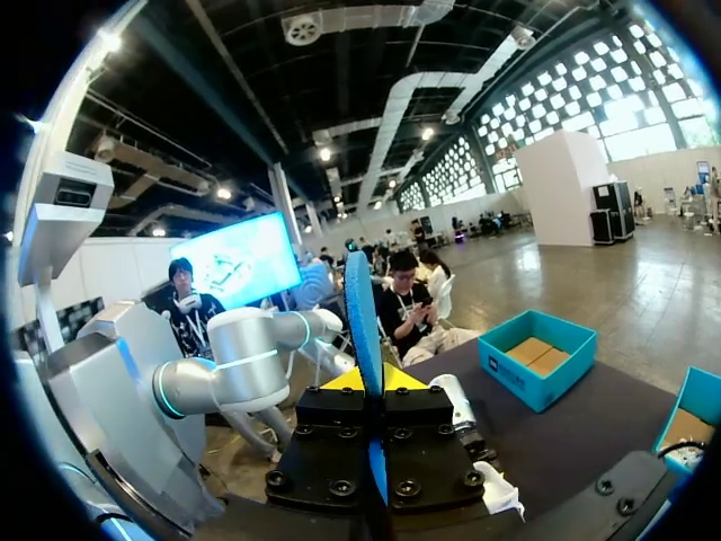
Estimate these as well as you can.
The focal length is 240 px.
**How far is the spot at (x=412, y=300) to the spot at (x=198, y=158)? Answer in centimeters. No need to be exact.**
575 centimeters

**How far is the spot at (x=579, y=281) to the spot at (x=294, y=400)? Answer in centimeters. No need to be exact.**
421 centimeters

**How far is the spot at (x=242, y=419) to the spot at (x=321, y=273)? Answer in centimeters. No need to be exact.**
231 centimeters

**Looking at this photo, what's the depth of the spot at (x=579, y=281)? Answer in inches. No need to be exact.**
103 inches

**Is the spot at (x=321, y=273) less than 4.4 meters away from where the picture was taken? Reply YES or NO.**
YES

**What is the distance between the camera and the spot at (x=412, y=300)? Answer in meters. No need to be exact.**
1.76 meters

